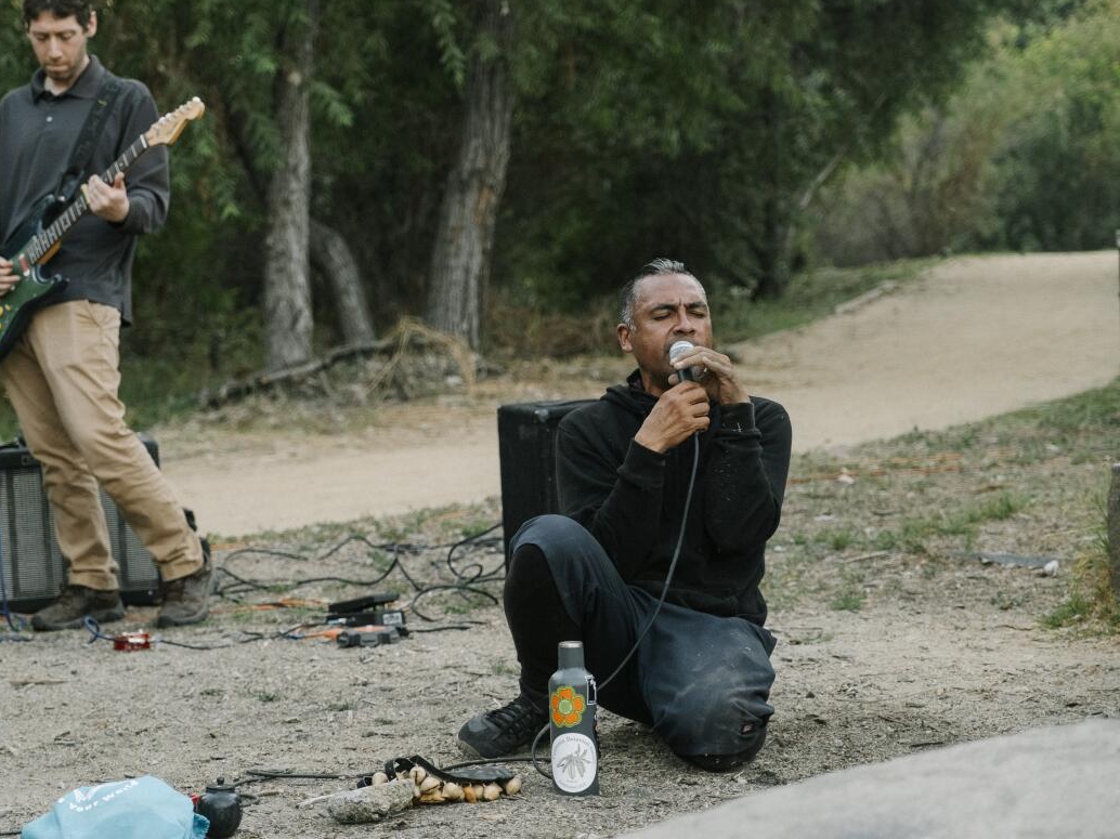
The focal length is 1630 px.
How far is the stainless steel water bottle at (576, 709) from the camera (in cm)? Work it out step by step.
Edges: (571, 641), (574, 795)
Physical size ≈ 36.6 cm
Size in the image = sqrt((574 - 571)^2 + (795 - 641)^2) = 154 px
Depth = focal length * physical size / size in the image = 1630 * 36.6 / 154 = 387.4 cm
